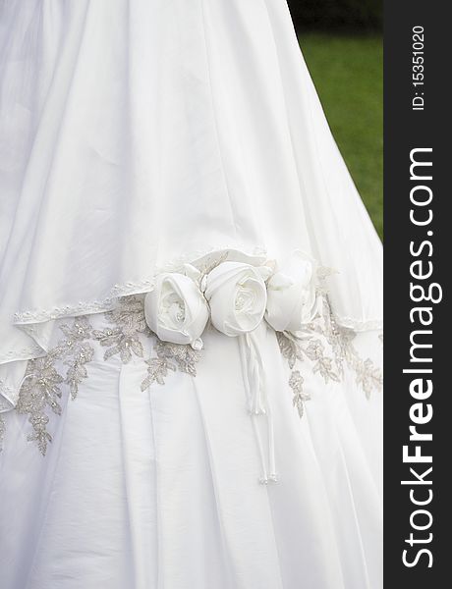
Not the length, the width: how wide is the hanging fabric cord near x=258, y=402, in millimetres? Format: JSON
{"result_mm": 24}

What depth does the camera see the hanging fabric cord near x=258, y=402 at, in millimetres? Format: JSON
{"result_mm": 1495}

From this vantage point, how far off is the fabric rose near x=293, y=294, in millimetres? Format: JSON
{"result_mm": 1520}

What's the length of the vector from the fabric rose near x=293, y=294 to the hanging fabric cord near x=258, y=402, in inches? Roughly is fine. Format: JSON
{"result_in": 5}

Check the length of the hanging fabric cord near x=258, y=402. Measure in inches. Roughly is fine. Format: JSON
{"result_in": 7}

